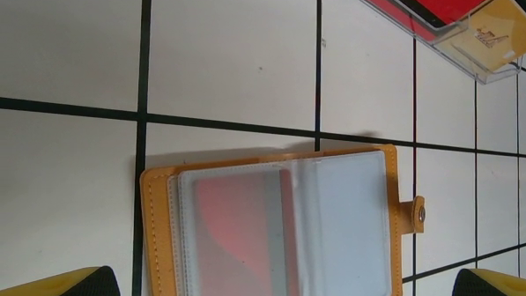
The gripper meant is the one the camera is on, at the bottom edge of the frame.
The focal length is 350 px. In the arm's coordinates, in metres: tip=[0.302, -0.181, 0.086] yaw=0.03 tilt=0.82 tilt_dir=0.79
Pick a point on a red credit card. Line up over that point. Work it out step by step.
Red credit card: pixel (238, 262)
Where the gripper would land: (186, 246)
Gap right in the picture ≈ 0.025 m
Gap up in the picture ≈ -0.010 m
Picture right, in the arm's axes = (cos(yaw), sin(yaw)) = (cos(0.03), sin(0.03)) = (1.000, 0.030)
Picture up, in the arm's axes = (-sin(yaw), cos(yaw)) = (-0.030, 1.000)
Move = gap right × picture right + gap up × picture up = 0.025 × (1.000, 0.030) + (-0.010) × (-0.030, 1.000) = (0.025, -0.009) m
Goal = tip + move = (0.302, -0.181) + (0.025, -0.009) = (0.327, -0.190) m
Distance to move = √(0.025² + (-0.009)²) = 0.027 m
Lined up before the move (within 0.02 m)? 0.027 ≥ 0.02, so no
